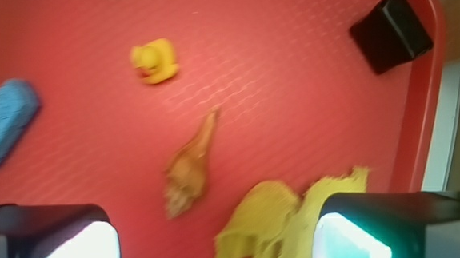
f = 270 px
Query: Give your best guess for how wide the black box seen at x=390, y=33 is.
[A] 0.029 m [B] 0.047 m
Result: [B]
